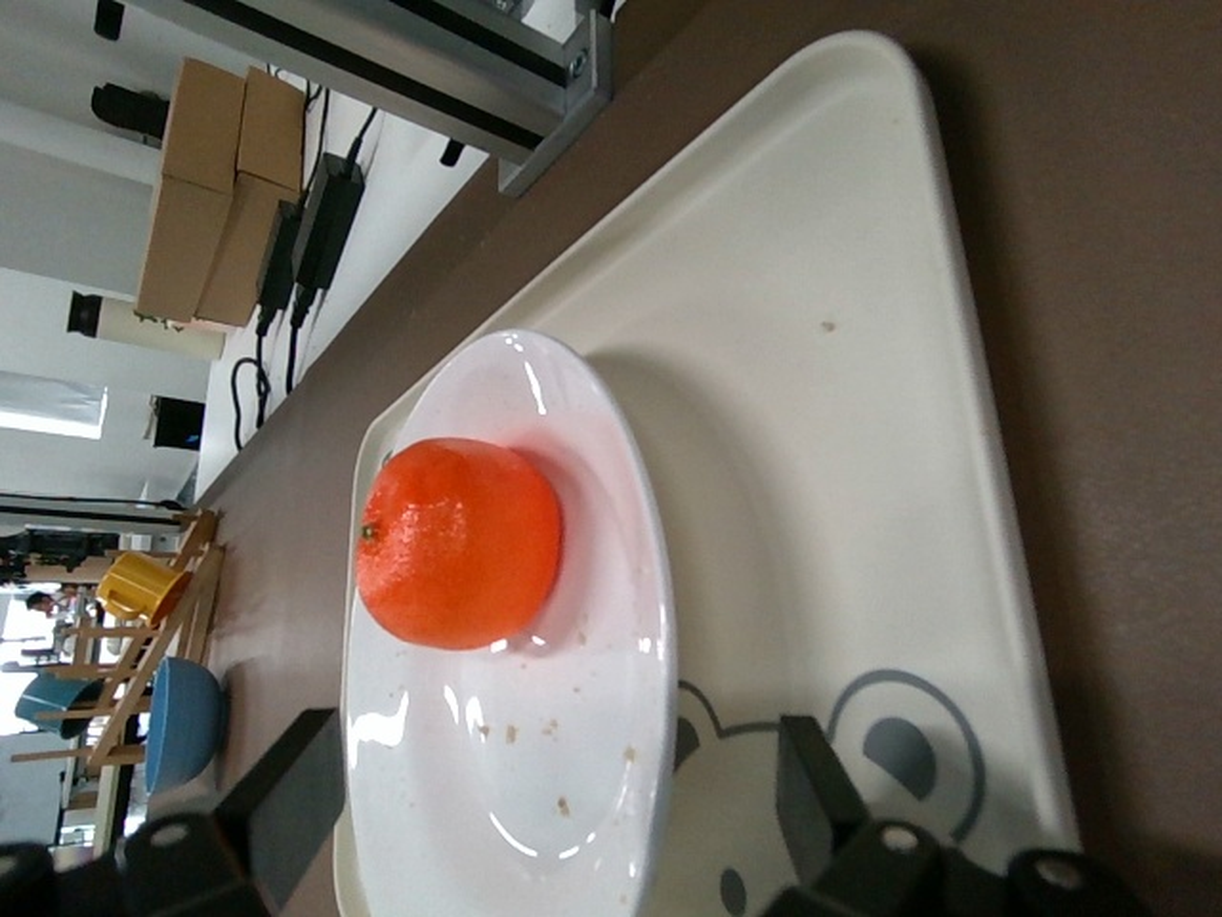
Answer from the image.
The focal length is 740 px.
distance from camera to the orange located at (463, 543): 22.6 centimeters
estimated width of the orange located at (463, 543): 6.6 centimeters
